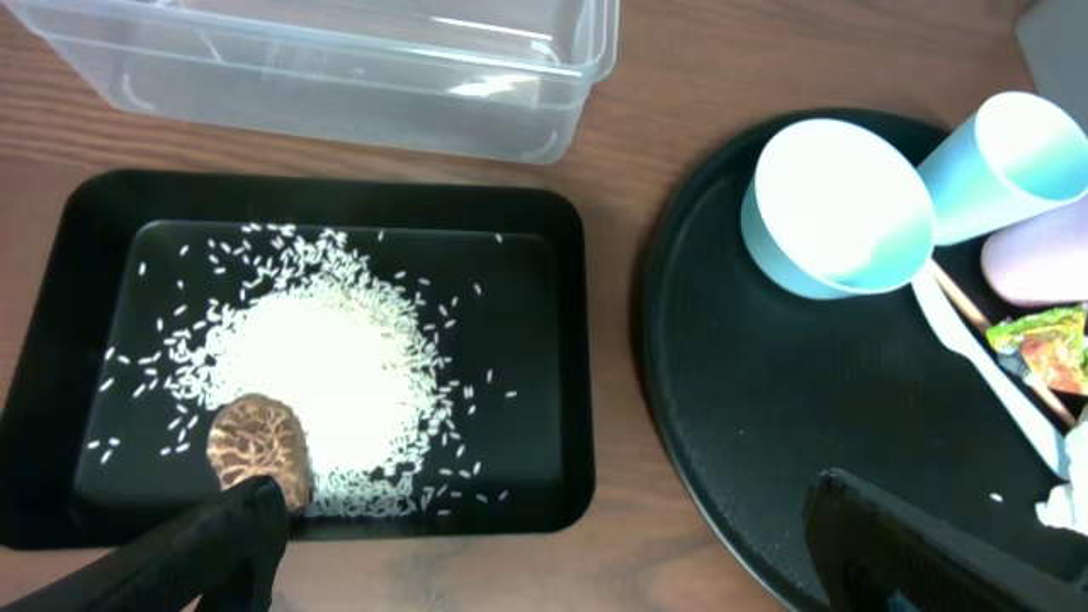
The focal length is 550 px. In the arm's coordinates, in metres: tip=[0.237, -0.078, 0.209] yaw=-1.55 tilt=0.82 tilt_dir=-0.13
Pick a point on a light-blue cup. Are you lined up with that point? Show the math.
Light-blue cup: at (1010, 192)
Where the gripper would land, going straight down: (480, 508)
Gap right in the image ≈ 0.289 m
Gap up in the image ≈ 0.170 m
Image right, in the arm's axes = (cos(yaw), sin(yaw)) = (cos(-1.55), sin(-1.55)) = (0.021, -1.000)
Image up, in the arm's axes = (-sin(yaw), cos(yaw)) = (1.000, 0.021)
Move = gap right × image right + gap up × image up = 0.289 × (0.021, -1.000) + 0.170 × (1.000, 0.021) = (0.176, -0.285) m
New position = tip + move = (0.237, -0.078) + (0.176, -0.285) = (0.413, -0.363) m
Length of the move = √(0.176² + (-0.285)²) = 0.335 m
Lined up (within 0.02 m)? 0.335 ≥ 0.02, so no
